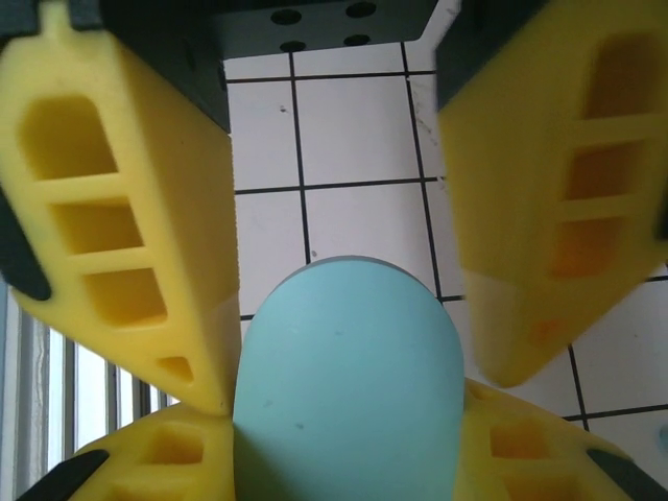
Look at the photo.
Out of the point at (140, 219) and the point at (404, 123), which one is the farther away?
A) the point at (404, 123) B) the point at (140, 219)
A

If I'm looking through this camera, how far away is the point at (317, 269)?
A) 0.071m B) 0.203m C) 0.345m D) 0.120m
A

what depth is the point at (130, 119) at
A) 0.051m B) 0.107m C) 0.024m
A

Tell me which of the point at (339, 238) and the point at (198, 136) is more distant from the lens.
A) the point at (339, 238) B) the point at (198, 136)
A

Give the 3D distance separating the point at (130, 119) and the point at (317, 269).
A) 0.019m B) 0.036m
B

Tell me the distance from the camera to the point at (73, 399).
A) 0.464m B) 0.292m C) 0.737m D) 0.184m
B

